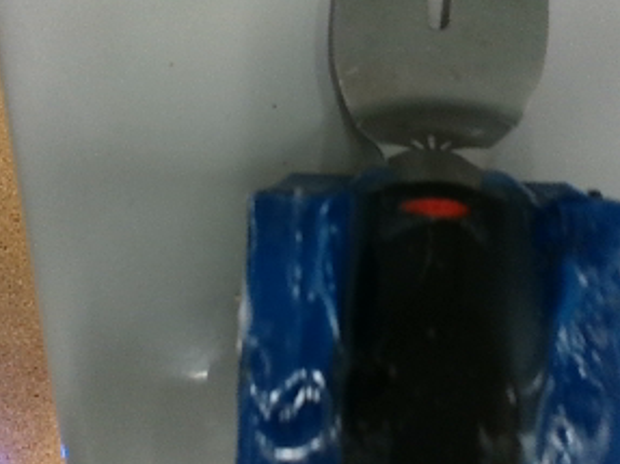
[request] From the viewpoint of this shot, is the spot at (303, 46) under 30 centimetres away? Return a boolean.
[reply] true
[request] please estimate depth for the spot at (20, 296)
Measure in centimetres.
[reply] approx. 39.7 centimetres
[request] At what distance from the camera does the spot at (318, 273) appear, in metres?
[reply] approx. 0.082 metres
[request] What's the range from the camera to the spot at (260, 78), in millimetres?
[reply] approx. 138 millimetres
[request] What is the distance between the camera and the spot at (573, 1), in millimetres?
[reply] approx. 133 millimetres
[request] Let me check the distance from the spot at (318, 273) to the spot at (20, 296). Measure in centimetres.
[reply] approx. 36.0 centimetres
